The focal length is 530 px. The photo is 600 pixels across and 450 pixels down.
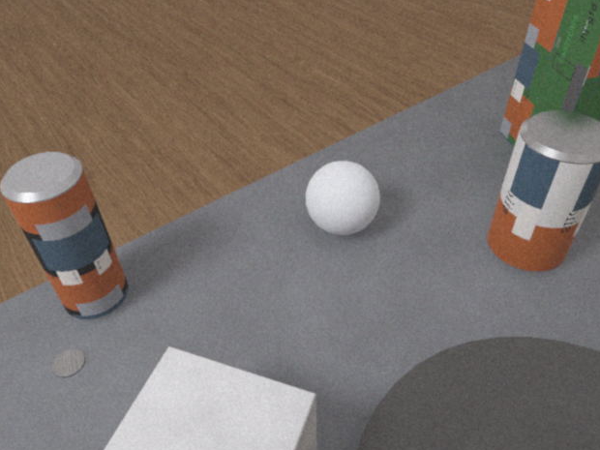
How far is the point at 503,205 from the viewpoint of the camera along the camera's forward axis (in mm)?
432

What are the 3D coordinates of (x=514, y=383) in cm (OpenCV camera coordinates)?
(14.7, 10.9, 36.4)

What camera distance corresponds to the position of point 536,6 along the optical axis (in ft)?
1.644

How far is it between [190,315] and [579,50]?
401mm

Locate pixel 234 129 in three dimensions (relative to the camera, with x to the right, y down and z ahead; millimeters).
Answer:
(-275, -403, 2213)

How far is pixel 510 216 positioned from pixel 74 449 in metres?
0.365

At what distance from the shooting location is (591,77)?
45.8 centimetres

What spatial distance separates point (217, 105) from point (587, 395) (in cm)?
218.0

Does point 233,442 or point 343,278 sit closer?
point 233,442

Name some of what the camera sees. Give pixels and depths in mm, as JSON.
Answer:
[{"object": "can", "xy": [549, 188], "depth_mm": 388}, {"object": "ball", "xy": [343, 197], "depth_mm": 443}, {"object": "coin", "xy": [68, 363], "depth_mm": 395}, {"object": "box", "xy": [575, 44], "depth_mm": 462}]

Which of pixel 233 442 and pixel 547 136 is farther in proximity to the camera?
pixel 547 136

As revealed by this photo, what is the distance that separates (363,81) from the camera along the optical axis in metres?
2.472

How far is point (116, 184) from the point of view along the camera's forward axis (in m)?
1.966

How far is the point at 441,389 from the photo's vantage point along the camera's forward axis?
358mm

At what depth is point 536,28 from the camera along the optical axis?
50.7 centimetres

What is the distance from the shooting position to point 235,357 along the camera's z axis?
1.304 feet

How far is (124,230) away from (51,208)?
1.505 meters
